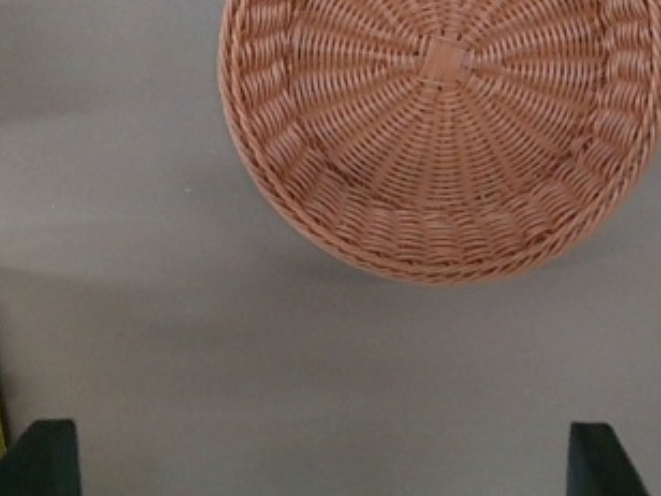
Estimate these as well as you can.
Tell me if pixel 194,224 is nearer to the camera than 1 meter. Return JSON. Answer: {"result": true}
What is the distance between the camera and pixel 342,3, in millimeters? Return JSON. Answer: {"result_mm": 557}
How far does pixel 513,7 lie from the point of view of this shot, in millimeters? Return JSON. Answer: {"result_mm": 543}
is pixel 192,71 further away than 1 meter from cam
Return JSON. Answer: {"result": false}
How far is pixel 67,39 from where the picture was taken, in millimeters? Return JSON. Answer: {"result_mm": 599}
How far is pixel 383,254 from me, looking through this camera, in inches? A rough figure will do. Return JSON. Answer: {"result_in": 23}
